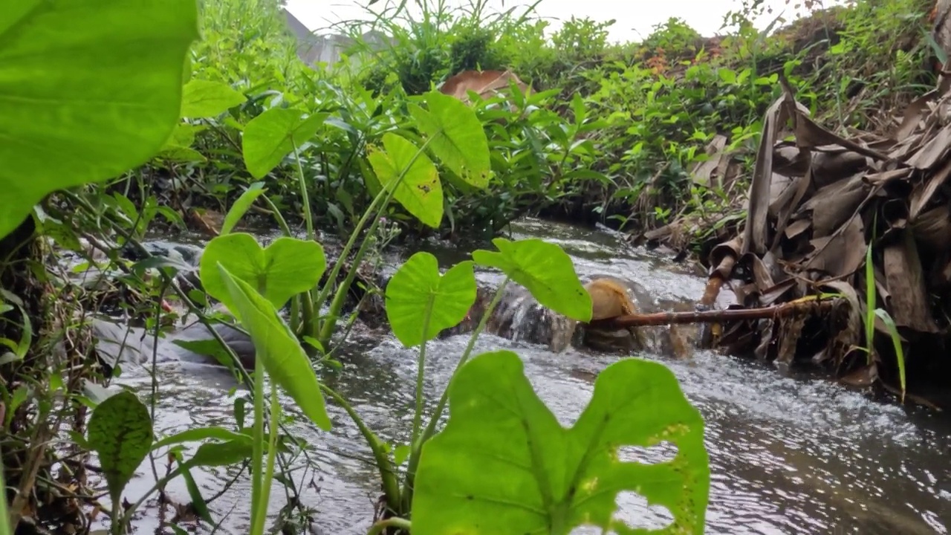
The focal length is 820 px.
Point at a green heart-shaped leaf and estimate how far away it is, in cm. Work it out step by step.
Pixel: (277, 348)
Edge pixels: (220, 264), (328, 429)
Size in pixels = √((328 - 220)² + (429 - 264)²) = 197 px
Actual size ≈ 19.8 cm
Depth = focal length · actual size / size in pixels = 820 · 19.8 / 197 = 82.4 cm
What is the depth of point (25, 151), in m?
0.69
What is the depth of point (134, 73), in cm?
67.5
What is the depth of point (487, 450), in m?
0.83
